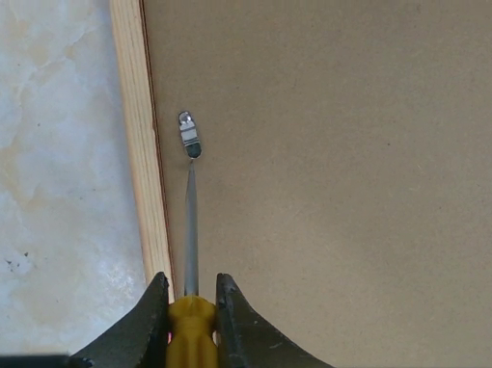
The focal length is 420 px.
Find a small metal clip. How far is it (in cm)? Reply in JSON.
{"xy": [187, 127], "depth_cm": 20.8}
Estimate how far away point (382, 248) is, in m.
0.219
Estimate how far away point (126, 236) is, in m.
0.234
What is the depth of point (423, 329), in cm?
23.0
